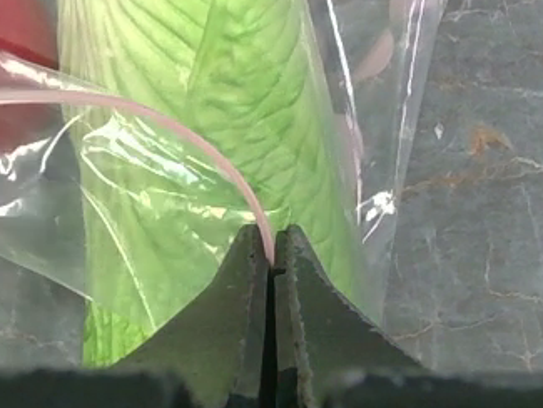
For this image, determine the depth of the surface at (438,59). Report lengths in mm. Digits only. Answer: 299
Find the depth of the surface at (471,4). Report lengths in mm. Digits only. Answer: 307
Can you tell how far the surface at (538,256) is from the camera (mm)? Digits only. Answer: 299
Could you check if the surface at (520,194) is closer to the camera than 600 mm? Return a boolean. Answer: True
